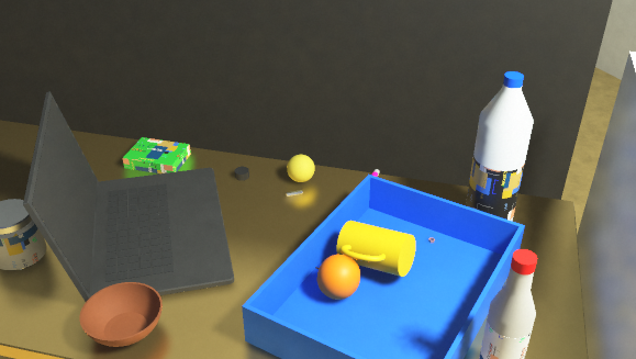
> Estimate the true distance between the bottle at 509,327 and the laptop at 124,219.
730 mm.
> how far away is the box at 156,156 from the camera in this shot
1400 mm.
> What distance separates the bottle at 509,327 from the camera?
864 mm.
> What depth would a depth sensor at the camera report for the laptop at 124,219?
1249 mm.
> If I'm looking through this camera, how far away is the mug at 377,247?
1082 mm.
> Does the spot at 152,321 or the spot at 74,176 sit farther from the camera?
The spot at 74,176.
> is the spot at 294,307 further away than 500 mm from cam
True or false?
True.
